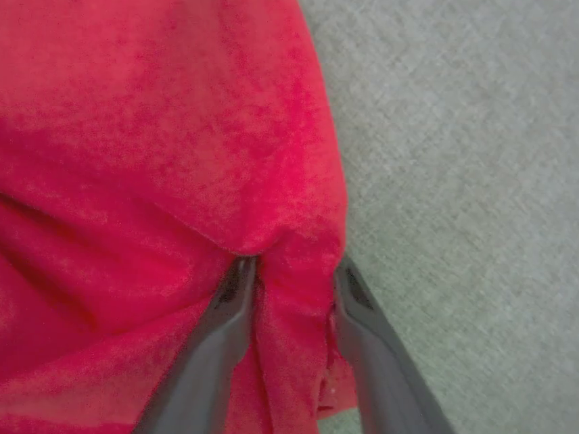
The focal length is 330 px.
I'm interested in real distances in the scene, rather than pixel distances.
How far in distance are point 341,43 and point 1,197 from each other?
4.33 inches

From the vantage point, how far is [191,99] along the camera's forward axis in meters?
0.095

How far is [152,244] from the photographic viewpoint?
0.320 ft

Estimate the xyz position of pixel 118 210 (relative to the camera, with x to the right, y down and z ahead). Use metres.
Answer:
(-0.049, -0.002, 0.097)

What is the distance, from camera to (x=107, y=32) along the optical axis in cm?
9.1

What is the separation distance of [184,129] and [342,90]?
4.8cm

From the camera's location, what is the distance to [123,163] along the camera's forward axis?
93mm

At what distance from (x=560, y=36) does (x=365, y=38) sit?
7.4 centimetres

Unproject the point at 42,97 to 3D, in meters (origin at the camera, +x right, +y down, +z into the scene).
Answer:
(-0.065, -0.032, 0.090)

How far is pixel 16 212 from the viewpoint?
0.095m

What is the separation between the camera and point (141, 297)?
97 mm

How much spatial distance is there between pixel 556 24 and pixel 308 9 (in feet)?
0.299

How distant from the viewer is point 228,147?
0.321ft

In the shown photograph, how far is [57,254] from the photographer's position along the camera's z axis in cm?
9.5

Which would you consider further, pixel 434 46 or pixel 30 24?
pixel 434 46
